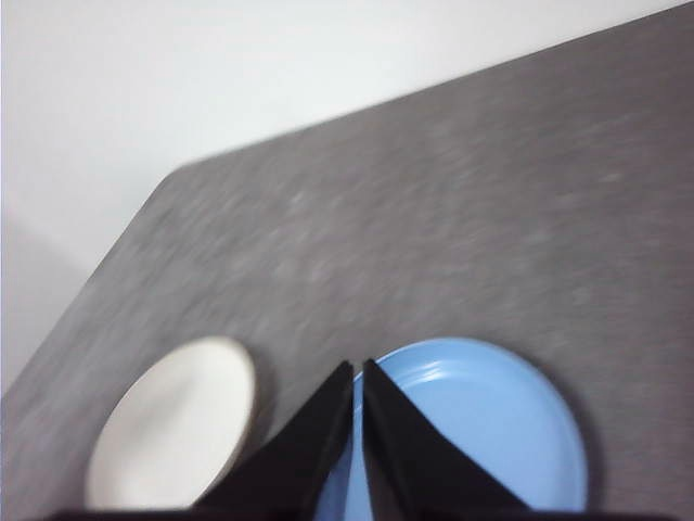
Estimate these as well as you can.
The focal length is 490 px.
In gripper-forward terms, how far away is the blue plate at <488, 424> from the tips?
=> 185 millimeters
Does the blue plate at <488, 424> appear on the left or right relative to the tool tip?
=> Right
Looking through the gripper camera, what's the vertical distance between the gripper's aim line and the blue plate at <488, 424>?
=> Down by 170 millimeters
